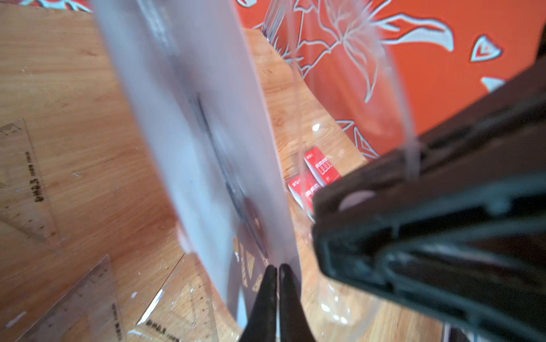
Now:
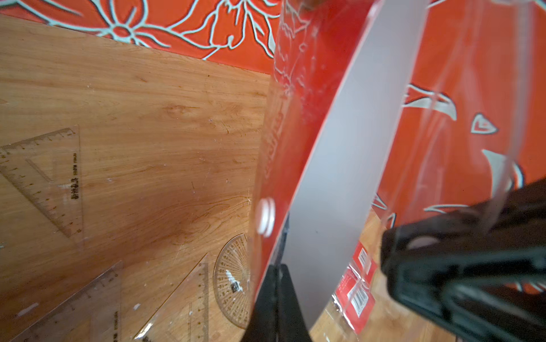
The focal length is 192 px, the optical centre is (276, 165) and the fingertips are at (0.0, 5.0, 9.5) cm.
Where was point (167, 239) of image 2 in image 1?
[155, 225]
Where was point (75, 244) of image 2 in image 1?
[52, 247]
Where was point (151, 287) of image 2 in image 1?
[146, 274]
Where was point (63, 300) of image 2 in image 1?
[53, 303]
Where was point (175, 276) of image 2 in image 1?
[169, 259]
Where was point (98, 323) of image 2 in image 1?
[96, 317]
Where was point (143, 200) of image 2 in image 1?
[120, 189]
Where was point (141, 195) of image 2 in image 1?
[116, 185]
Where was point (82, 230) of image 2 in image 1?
[57, 232]
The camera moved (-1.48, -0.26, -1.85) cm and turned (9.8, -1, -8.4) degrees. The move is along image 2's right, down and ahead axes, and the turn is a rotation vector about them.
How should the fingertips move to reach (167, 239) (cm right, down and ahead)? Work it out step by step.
Same point in image 1: (155, 225)
Lens distortion: small
Corrected for the turn = (155, 225) rotated by (-9.8, 1, 8.4) degrees = (142, 243)
Shift in x = 142 - 167 = -25 px
Pixels from centre = 142 - 276 = -134 px
Depth = (focal length × move right - pixels from centre × move ahead) / shift = (192 × (-1.48) - (-134) × (-1.85)) / (-25) = (-284.16 - 247.9) / (-25) = -532.06 / (-25) = 21.3 cm
Right of the camera ≈ -12.1 cm
Down from the camera ≈ 7.7 cm
From the fingertips = (right, down, depth) - fingertips = (-12.1, 7.7, 21.3) - (0.0, 5.0, 9.5) = (-12.1, 2.7, 11.8) cm
Would the fingertips close on that exact spot? no
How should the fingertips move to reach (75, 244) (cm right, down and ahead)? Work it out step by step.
Same point in image 1: (52, 247)
Lens distortion: small
Corrected for the turn = (52, 247) rotated by (-9.8, 1, 8.4) degrees = (31, 250)
Shift in x = 31 - 75 = -44 px
Pixels from centre = 31 - 276 = -245 px
Depth = (focal length × move right - pixels from centre × move ahead) / shift = (192 × (-1.48) - (-245) × (-1.85)) / (-44) = (-284.16 - 453.25) / (-44) = -737.41 / (-44) = 16.8 cm
Right of the camera ≈ -17.7 cm
Down from the camera ≈ 6.5 cm
From the fingertips = (right, down, depth) - fingertips = (-17.7, 6.5, 16.8) - (0.0, 5.0, 9.5) = (-17.7, 1.5, 7.3) cm
Would the fingertips close on that exact spot? no
